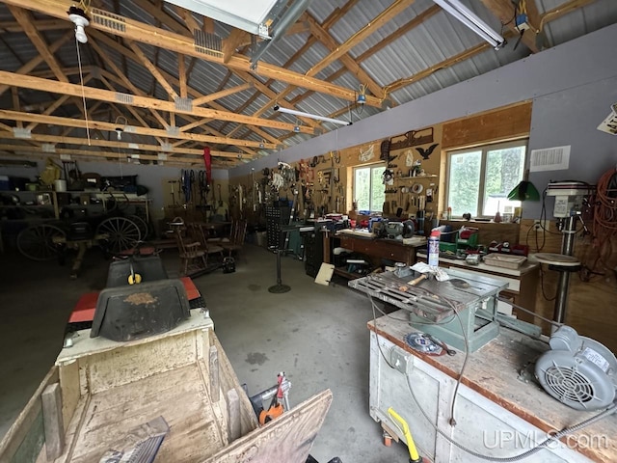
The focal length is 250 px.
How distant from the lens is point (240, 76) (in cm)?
446

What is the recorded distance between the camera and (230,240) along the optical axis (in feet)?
17.4

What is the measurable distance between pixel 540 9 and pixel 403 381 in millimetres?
3036

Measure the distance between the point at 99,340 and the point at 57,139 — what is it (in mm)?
6662

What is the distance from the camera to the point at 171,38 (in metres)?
2.41

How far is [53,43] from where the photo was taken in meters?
4.28

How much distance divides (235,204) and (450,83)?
7790mm

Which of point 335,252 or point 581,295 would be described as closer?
point 581,295

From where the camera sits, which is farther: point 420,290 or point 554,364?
point 420,290

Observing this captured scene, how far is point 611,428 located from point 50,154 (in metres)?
11.1

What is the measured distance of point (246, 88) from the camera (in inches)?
184

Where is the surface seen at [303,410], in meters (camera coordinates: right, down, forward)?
(-0.01, 0.48, 0.68)

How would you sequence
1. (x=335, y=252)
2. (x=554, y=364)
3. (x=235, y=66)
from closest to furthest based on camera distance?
(x=554, y=364) → (x=235, y=66) → (x=335, y=252)

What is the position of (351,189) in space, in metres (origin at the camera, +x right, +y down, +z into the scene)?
(0.80, -0.78, 4.66)

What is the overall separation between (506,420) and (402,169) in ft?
10.4

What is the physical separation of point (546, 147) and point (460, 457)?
261 cm

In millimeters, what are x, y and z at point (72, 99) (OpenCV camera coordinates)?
(-5613, -3134, 5941)

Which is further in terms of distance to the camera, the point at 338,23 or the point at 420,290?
the point at 338,23

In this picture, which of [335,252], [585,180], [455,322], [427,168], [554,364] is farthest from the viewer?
[335,252]

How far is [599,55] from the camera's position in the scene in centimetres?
196

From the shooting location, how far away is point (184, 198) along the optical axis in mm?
9156

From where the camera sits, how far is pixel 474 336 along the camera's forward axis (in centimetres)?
118

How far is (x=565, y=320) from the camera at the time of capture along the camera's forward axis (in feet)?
7.33
